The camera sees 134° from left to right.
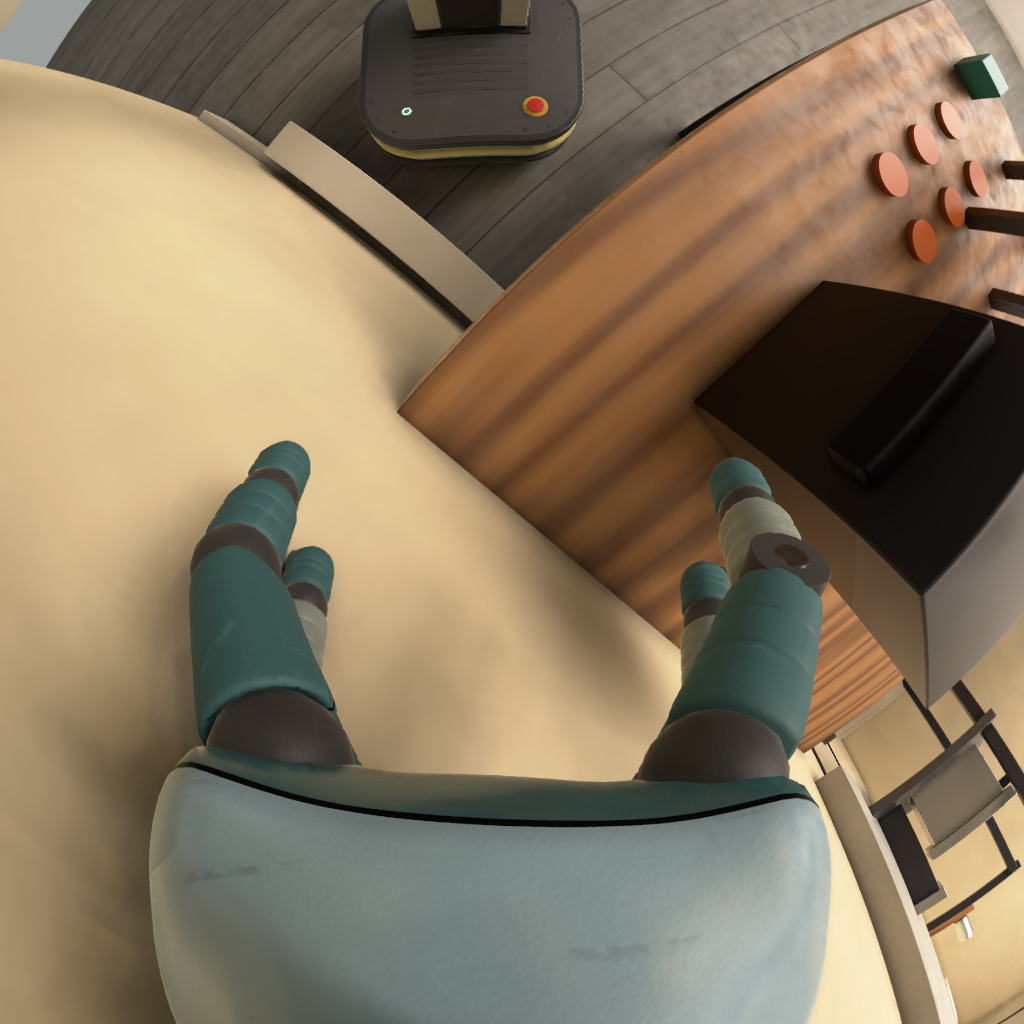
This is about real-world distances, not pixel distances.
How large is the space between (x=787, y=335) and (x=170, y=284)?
403 mm

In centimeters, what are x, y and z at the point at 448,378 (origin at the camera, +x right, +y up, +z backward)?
(-4.4, 9.2, -29.2)

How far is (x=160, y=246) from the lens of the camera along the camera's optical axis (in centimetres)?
18.5

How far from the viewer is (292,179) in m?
0.700

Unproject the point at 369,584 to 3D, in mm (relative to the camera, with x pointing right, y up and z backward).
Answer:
(-56, -29, -165)

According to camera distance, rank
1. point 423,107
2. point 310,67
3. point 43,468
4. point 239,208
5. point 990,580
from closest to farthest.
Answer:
point 43,468
point 990,580
point 239,208
point 423,107
point 310,67

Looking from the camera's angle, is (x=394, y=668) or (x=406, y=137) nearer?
(x=394, y=668)

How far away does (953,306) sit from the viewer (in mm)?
138

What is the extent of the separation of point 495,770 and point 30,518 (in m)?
0.172

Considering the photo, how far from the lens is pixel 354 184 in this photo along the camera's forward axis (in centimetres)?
65.5

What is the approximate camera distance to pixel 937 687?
15.2cm

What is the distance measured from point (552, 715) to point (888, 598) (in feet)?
0.564

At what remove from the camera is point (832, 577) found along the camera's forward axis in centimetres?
25.7

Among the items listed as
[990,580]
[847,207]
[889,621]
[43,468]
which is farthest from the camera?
[847,207]

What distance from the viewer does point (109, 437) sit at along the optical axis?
3.99 inches

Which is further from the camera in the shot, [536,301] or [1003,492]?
[536,301]

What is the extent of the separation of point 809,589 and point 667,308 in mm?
267

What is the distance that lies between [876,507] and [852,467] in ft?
0.073

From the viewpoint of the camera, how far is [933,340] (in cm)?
13.4

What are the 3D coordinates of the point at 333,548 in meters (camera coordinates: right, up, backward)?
(-0.070, -0.014, -0.163)

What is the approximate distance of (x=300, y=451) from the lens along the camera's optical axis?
11.3cm

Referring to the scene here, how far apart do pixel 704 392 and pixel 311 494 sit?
0.899 feet

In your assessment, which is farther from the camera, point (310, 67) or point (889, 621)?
point (310, 67)
